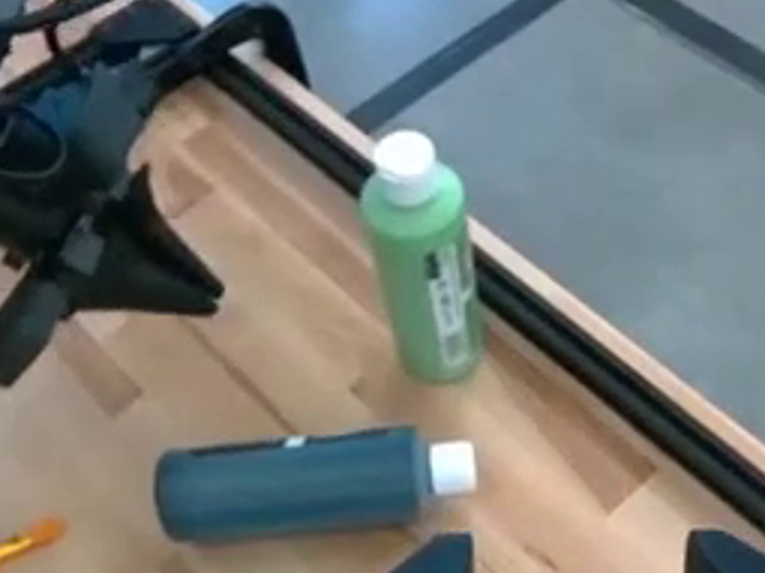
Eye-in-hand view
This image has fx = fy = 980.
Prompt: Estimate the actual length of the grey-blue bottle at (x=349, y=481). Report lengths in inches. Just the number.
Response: 6.4

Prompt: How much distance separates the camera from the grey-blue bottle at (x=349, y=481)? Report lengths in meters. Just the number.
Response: 0.493

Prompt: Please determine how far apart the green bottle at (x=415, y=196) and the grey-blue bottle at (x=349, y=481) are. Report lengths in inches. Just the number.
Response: 5.7

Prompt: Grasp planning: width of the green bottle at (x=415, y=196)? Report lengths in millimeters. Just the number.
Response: 46

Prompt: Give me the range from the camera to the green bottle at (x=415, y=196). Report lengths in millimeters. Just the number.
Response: 463

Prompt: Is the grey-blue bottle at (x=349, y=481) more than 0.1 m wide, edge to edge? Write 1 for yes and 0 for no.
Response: 0

